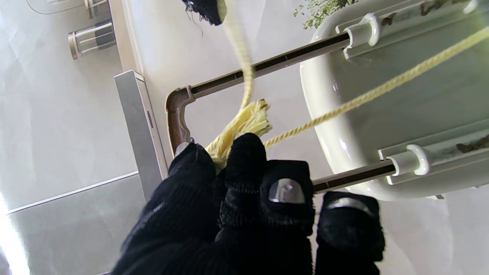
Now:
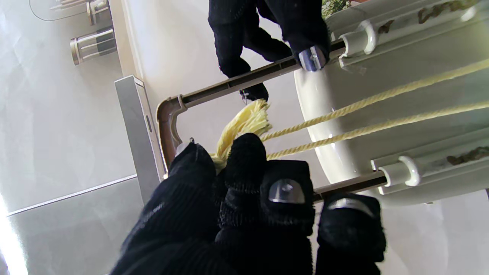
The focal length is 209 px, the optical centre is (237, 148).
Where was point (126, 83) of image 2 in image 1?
[126, 78]
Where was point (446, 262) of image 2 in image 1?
[450, 258]
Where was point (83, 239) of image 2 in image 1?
[84, 237]
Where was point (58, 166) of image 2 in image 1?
[58, 163]
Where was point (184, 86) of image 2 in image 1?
[186, 79]
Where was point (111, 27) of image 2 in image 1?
[110, 20]
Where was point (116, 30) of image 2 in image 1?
[115, 23]
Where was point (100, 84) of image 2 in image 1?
[99, 80]
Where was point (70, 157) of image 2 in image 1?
[70, 153]
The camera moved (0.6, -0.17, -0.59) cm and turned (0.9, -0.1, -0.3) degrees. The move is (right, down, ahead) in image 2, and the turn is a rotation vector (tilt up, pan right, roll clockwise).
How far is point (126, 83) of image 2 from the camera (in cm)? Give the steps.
Same point in image 1: (126, 78)
Lens distortion: small
Without the rotation = (126, 78) rotated by (-0.9, 0.1, 0.3) degrees = (127, 81)
Disparity in y = 81 - 83 = -2 px, too small to triangulate
Depth by eye ≈ 39.3 cm
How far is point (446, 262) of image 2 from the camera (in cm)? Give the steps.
Same point in image 1: (450, 258)
Lens distortion: too large to triangulate
Depth by eye ≈ 35.2 cm
